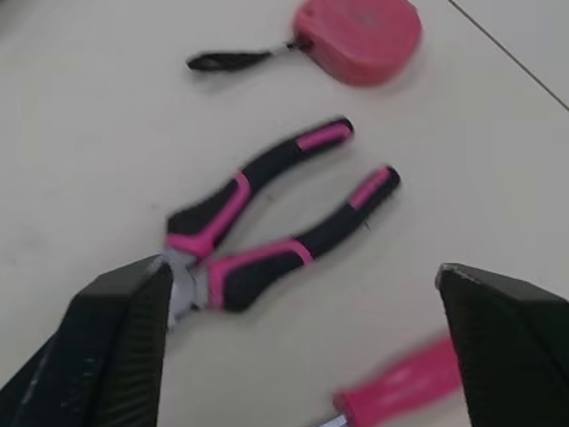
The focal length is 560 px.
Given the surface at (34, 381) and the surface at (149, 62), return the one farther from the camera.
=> the surface at (149, 62)
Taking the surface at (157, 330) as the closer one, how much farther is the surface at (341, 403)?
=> approximately 0.115 metres
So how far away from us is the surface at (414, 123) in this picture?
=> approximately 0.268 metres
